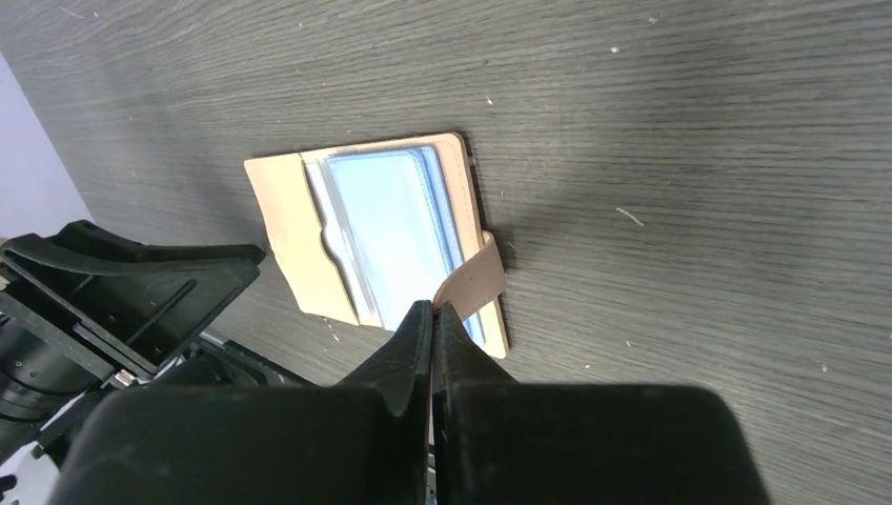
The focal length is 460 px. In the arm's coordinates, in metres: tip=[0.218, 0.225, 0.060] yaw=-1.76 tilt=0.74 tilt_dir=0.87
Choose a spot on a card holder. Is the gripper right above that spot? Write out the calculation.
Card holder: at (317, 186)
Spot straight below the gripper: (477, 277)
Error right in the image ≈ -0.107 m
Error up in the image ≈ 0.005 m
Image right, in the arm's axes = (cos(yaw), sin(yaw)) = (cos(-1.76), sin(-1.76)) = (-0.188, -0.982)
Image up, in the arm's axes = (-sin(yaw), cos(yaw)) = (0.982, -0.188)
Move = error right · image right + error up · image up = -0.107 · (-0.188, -0.982) + 0.005 · (0.982, -0.188) = (0.025, 0.104) m
Target = tip + move = (0.218, 0.225) + (0.025, 0.104) = (0.243, 0.329) m
Length of the move = √(0.025² + 0.104²) = 0.107 m
Lined up (within 0.02 m)? 0.107 ≥ 0.02, so no
